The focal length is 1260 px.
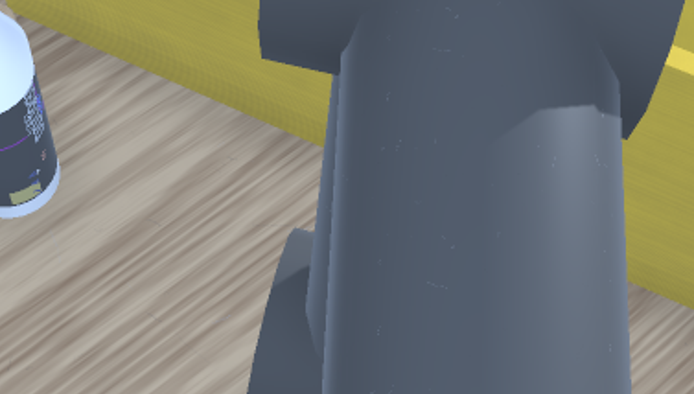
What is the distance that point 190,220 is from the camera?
0.839 meters

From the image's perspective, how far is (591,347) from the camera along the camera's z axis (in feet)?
0.962

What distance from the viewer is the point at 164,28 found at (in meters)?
0.839

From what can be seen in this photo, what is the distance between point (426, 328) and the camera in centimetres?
28.9
